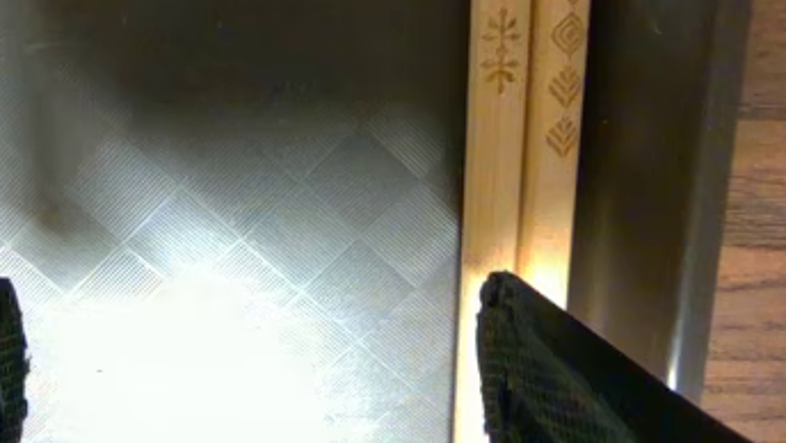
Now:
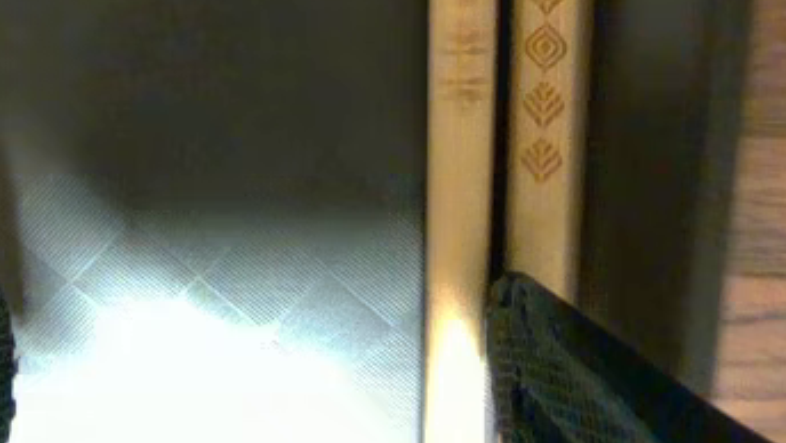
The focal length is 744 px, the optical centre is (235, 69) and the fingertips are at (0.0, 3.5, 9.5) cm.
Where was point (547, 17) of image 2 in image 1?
[572, 7]
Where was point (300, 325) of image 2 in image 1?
[331, 285]
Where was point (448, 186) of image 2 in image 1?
[484, 162]
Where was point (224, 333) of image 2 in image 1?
[259, 292]
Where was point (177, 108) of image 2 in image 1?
[225, 84]
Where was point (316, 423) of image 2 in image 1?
[344, 377]
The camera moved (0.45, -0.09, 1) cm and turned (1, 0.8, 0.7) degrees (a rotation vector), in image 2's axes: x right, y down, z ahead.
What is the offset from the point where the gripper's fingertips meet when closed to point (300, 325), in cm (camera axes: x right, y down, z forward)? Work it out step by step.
In image 1: (331, 285)
Lens distortion: small
Without the rotation = (331, 285) rotated by (-1, -0.8, -0.7) degrees = (324, 298)
Shift in y = 298 − 325 = -27 px
Pixels from centre = 298 − 69 = 229 px
Depth = (focal length × move down − pixels from centre × move ahead) ÷ shift = (744 × (-0.09) − 229 × 1) ÷ (-27) = (-66.96 − 229) ÷ (-27) = -295.96 ÷ (-27) = 11.0 cm
Right of the camera = (x − centre x) × depth ÷ focal length = (300 − 235) × 11.0 ÷ 744 = 1.0 cm
Down from the camera = (y − centre y) × depth ÷ focal length = (325 − 69) × 11.0 ÷ 744 = 3.8 cm
From the fingertips = (right, down, depth) − fingertips = (1.0, 3.8, 11.0) − (0.0, 3.5, 9.5) = (1.0, 0.3, 1.5) cm
Would closing now pinch that exact spot? maybe
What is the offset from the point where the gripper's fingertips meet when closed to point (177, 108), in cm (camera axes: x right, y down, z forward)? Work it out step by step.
In image 1: (225, 84)
Lens distortion: small
Without the rotation = (225, 84) rotated by (-1, -0.8, -0.7) degrees = (215, 97)
Shift in x = 215 − 177 = 38 px
Pixels from centre = 215 − 235 = -20 px
Depth = (focal length × move right − pixels from centre × move ahead) ÷ shift = (744 × 0.45 − (-20) × 1) ÷ 38 = (334.8 − (-20)) ÷ 38 = 354.8 ÷ 38 = 9.3 cm
Right of the camera = (x − centre x) × depth ÷ focal length = (177 − 235) × 9.3 ÷ 744 = -0.7 cm
Down from the camera = (y − centre y) × depth ÷ focal length = (108 − 69) × 9.3 ÷ 744 = 0.5 cm
From the fingertips = (right, down, depth) − fingertips = (-0.7, 0.5, 9.3) − (0.0, 3.5, 9.5) = (-0.7, -3.0, -0.2) cm
Would closing now pinch that exact spot? no
